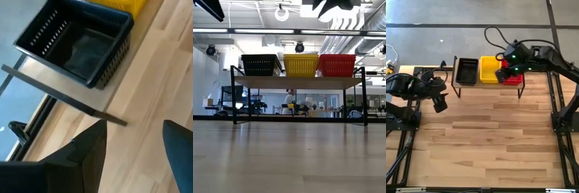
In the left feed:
I need to move sideways to line up with the black basket near (78, 45), and the move is 0.086 metres to the left.
The black basket near (78, 45) has a depth from the camera of 0.295 metres.
